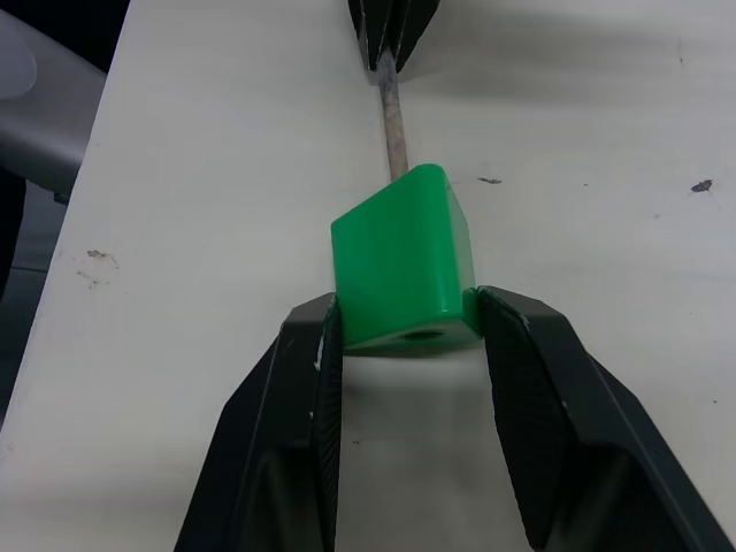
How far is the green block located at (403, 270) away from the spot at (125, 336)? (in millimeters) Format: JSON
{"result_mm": 61}
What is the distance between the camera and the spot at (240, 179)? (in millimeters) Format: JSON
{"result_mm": 111}
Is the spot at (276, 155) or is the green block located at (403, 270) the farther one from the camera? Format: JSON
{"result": "spot at (276, 155)"}
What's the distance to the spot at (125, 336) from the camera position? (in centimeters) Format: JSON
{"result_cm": 9.5}
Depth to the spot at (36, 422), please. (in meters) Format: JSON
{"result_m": 0.088}
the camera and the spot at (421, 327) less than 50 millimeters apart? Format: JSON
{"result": false}
